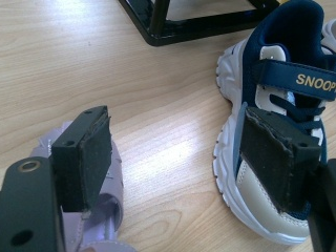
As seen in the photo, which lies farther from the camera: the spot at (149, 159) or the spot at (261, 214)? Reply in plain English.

The spot at (149, 159) is more distant.

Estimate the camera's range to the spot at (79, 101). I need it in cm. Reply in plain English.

Approximately 22.0 centimetres.

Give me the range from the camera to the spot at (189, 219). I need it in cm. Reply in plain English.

Roughly 18.6 centimetres.

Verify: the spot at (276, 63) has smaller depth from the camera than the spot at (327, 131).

yep

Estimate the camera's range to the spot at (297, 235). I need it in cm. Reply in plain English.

Looks like 15.8 centimetres.

